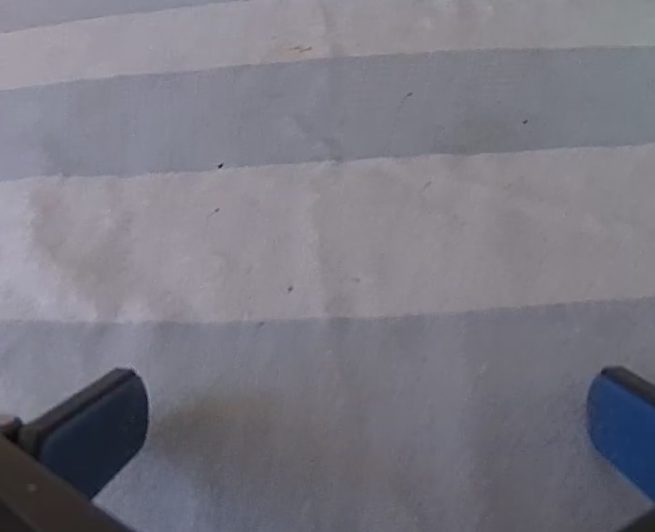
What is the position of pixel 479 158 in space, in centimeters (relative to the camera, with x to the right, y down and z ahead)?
(4.7, -3.3, 21.4)

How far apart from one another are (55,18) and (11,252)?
0.178m

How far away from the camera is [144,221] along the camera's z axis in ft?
0.697

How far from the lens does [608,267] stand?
17.9 centimetres

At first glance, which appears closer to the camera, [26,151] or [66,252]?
[66,252]

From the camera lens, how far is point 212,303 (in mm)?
187

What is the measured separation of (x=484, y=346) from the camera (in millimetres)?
167

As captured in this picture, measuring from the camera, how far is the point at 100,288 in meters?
0.195

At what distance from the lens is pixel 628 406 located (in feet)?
0.388

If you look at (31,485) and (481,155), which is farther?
(481,155)

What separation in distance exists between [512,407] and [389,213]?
0.071 meters

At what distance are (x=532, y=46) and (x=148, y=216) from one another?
158mm

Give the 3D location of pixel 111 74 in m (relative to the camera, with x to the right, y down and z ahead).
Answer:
(-0.091, -0.078, 0.278)

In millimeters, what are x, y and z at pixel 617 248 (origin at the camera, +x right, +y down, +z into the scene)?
(79, -4, 182)

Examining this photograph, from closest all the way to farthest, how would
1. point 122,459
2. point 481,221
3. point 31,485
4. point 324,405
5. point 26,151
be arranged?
1. point 31,485
2. point 122,459
3. point 324,405
4. point 481,221
5. point 26,151

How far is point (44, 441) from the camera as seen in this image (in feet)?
0.321

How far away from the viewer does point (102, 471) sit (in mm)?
120

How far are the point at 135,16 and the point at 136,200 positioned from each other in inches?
5.57

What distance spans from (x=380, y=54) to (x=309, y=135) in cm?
5.5

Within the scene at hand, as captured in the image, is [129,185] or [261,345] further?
[129,185]

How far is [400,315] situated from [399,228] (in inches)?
1.21

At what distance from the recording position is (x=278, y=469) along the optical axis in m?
0.152

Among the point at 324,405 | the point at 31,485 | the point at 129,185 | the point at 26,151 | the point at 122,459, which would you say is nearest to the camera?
the point at 31,485
